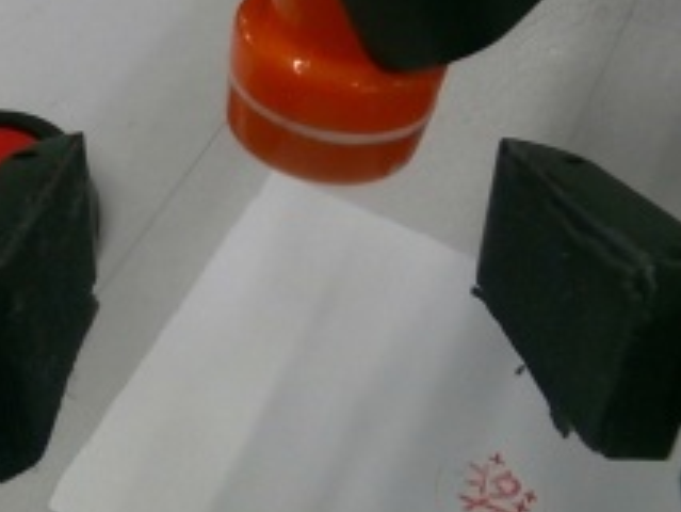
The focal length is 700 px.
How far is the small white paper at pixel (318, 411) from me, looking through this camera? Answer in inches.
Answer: 6.6
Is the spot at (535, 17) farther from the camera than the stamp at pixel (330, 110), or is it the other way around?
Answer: spot at (535, 17)
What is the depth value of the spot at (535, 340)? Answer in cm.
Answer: 9.7
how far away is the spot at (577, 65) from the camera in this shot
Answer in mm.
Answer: 223
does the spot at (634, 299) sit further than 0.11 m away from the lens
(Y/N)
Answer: N
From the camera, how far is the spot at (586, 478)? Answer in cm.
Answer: 16.3
